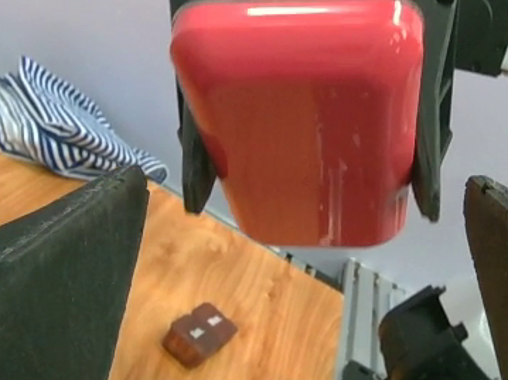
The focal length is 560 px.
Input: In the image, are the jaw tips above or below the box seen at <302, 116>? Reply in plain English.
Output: In the image, the jaw tips are below the box seen at <302, 116>.
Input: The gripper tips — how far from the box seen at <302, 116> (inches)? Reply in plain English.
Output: Around 0.7 inches to the box seen at <302, 116>.
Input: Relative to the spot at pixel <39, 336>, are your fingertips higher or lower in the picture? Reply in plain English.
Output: The fingertips are higher in the picture.
